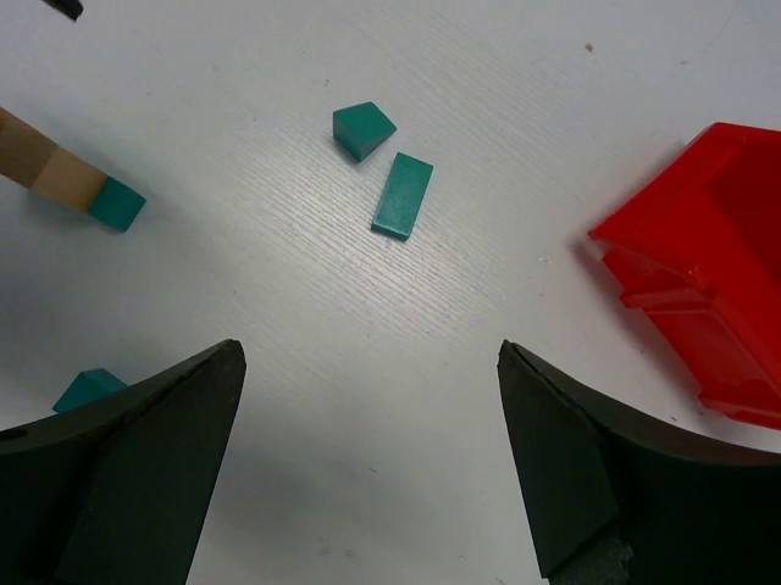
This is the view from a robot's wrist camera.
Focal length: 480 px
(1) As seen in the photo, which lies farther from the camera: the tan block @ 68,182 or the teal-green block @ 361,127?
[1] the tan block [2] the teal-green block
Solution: 2
